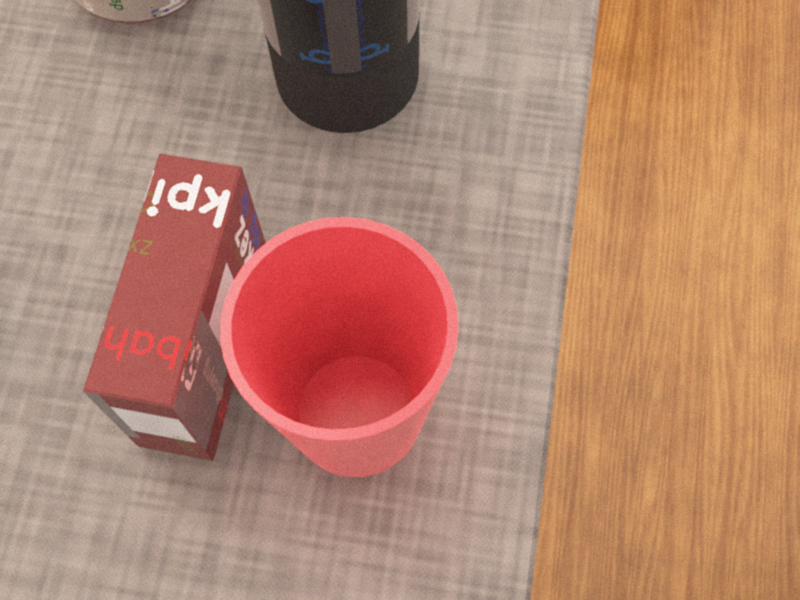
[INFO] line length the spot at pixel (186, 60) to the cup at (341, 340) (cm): 15.0
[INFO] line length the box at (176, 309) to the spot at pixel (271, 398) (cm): 4.1
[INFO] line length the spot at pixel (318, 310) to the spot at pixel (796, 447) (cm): 105.6
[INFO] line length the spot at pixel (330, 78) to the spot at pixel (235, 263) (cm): 8.3
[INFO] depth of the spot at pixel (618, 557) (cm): 121.5
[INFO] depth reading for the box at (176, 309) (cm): 32.3
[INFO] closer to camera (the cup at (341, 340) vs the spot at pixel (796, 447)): cup at (341, 340)
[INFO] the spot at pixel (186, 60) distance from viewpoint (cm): 44.0
